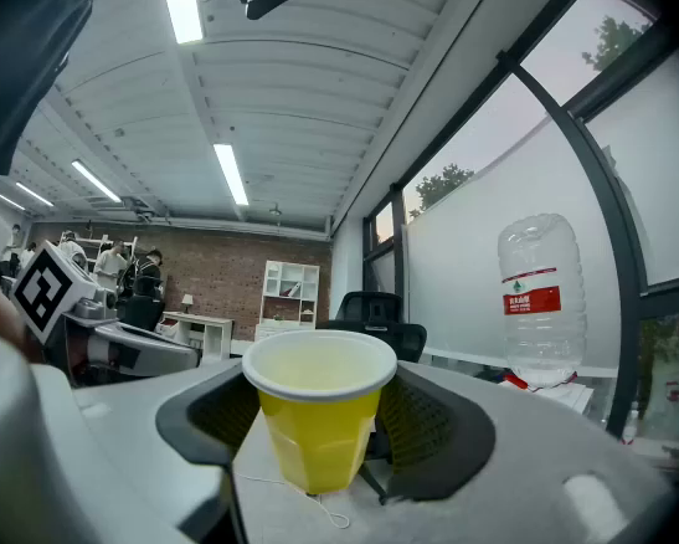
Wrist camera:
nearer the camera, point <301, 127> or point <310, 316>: point <301, 127>
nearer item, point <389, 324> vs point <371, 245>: point <389, 324>
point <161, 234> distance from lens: 2.8m
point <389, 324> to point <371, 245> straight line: 2.0m
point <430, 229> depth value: 1.5m
